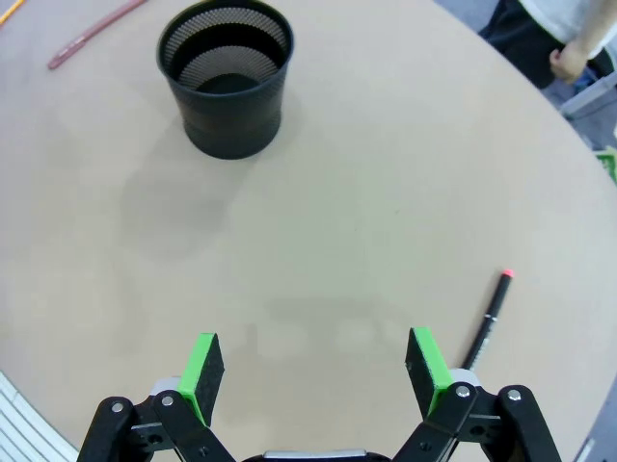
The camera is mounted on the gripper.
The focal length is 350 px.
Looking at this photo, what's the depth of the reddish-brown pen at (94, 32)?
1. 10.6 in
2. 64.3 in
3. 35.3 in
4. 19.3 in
1
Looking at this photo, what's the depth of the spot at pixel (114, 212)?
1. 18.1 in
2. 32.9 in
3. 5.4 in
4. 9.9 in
4
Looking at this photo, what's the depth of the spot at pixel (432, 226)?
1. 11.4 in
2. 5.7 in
1
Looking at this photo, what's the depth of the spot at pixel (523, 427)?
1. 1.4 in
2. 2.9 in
2
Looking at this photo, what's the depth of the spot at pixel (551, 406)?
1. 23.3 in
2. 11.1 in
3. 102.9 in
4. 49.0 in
2
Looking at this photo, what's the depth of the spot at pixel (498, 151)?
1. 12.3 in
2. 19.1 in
1
